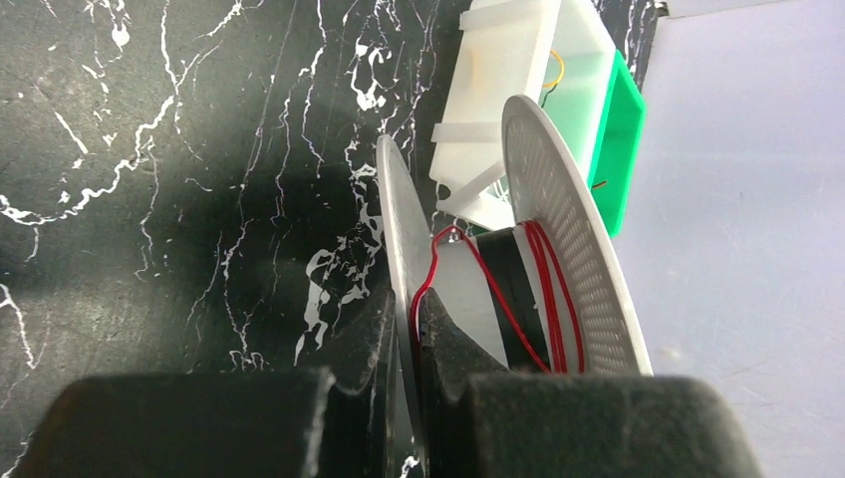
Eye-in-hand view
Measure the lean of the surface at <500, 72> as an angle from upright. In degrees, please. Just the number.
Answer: 7
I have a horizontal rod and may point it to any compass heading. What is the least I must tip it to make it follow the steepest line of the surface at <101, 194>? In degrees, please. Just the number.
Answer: 0
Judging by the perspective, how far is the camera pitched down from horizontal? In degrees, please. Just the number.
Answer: 40
